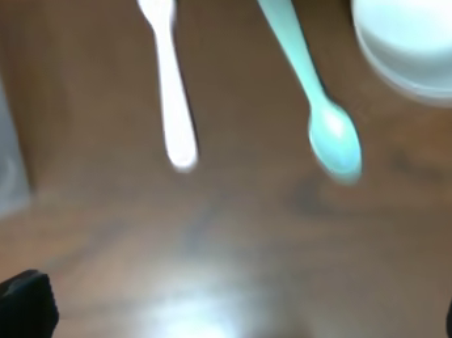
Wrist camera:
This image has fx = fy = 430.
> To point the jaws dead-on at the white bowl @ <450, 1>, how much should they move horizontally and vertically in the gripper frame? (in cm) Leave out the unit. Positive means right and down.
[14.5, -4.6]
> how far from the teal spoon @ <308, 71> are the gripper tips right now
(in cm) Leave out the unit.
23.4
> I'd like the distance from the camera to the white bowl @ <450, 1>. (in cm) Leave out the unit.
30.2
